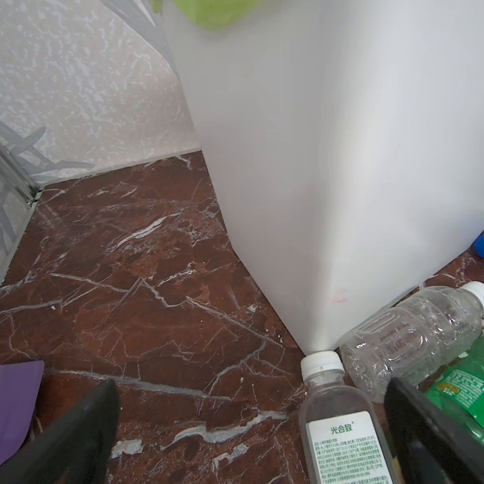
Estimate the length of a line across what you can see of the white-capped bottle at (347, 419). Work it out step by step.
Physical span ≈ 6.4 cm
Opposite edges: (300, 428), (375, 414)
Span in the image = √((375 - 300)² + (428 - 414)²) = 76 px
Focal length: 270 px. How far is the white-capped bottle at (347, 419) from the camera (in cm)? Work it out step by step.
Distance = focal length × physical span / span in the image = 270 × 6.4 / 76 = 22.7 cm
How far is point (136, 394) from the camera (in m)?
0.297
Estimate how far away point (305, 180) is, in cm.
13.1
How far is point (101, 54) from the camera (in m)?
0.458
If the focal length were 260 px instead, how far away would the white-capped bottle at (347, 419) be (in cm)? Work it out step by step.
Distance = focal length × physical span / span in the image = 260 × 6.4 / 76 = 21.9 cm
